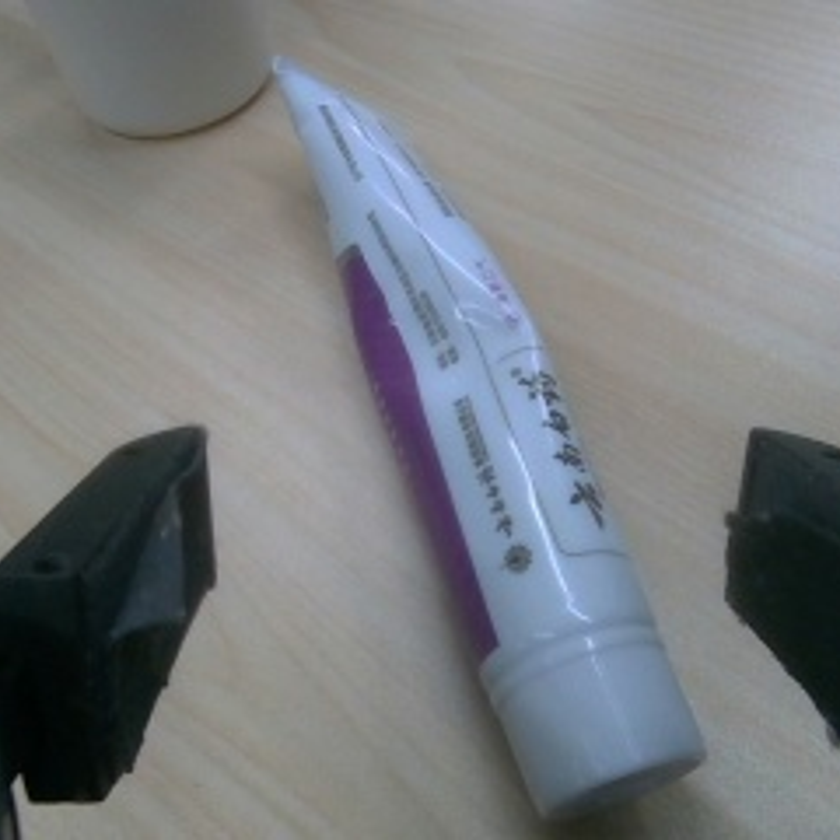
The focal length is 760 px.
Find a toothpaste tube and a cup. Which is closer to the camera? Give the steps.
Toothpaste tube: at (530, 544), depth ≈ 12.4 cm
Cup: at (162, 61), depth ≈ 22.6 cm
Depths: 12.4 < 22.6
Closer to the camera: toothpaste tube
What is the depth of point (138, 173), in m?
0.244
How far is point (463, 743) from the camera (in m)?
0.134
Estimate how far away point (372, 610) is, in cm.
15.0
